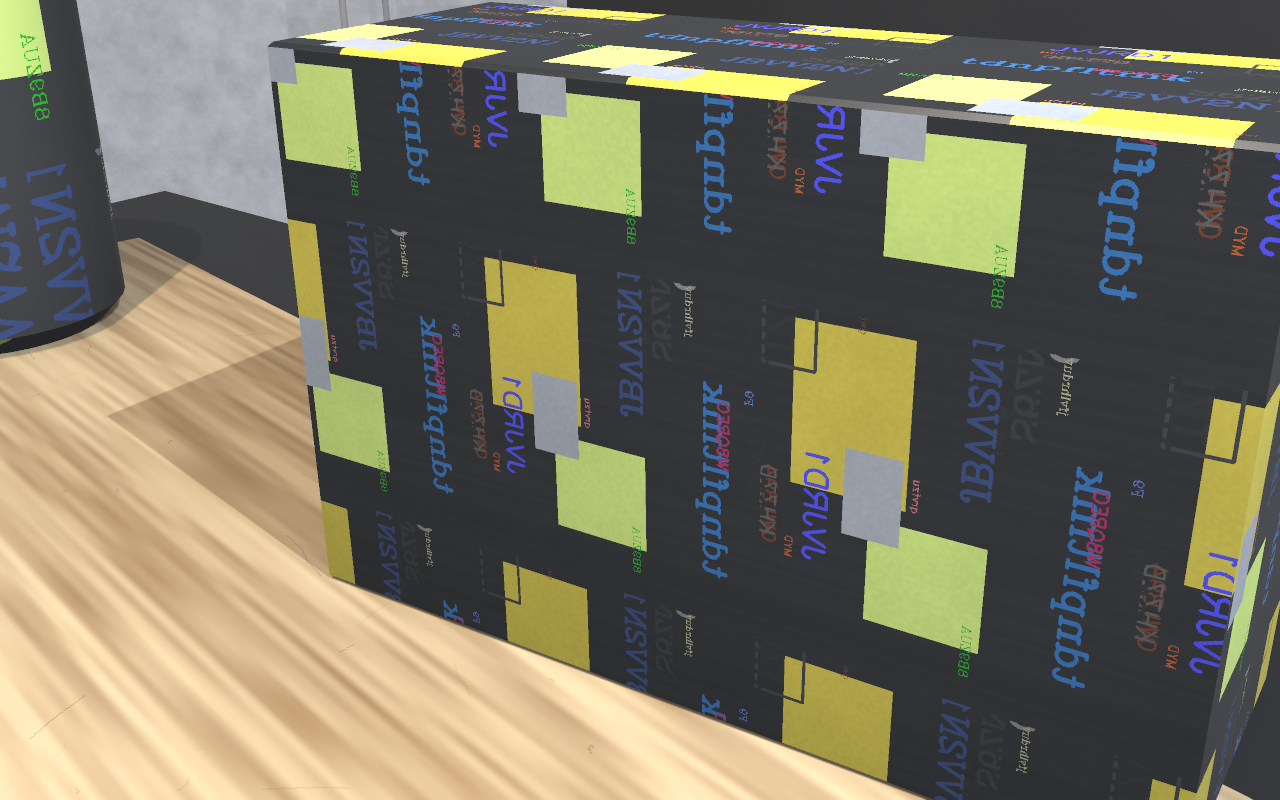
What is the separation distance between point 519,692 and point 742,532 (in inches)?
2.11

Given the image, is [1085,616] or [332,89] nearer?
[1085,616]

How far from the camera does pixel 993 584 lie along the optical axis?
7.51 inches

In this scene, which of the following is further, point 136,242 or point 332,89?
point 136,242

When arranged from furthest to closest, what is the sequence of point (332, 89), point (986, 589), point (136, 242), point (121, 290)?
point (136, 242), point (121, 290), point (332, 89), point (986, 589)

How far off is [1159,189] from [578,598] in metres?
0.120

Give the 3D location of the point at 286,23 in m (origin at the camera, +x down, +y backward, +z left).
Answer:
(-0.723, -2.649, 0.679)

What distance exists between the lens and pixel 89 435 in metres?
0.339

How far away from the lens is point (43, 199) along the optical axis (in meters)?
0.381

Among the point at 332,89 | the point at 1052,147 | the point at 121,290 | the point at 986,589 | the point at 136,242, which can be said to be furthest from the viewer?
the point at 136,242

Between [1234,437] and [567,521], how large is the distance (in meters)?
0.108

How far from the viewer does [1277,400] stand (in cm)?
17.1

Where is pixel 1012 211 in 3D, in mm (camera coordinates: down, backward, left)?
(-23, -171, -46)

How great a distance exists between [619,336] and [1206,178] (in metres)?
0.089

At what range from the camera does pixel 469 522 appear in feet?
0.806

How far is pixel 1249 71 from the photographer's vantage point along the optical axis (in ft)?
0.636

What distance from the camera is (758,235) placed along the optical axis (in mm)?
193

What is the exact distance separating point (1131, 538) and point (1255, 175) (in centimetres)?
4.9

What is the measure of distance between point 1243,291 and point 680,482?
0.089 meters

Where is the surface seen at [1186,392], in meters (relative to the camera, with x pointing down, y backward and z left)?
(-0.001, -0.167, -0.066)

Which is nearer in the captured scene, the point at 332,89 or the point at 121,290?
the point at 332,89

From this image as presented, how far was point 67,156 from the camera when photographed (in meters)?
0.386

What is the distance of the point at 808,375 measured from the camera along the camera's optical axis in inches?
7.71
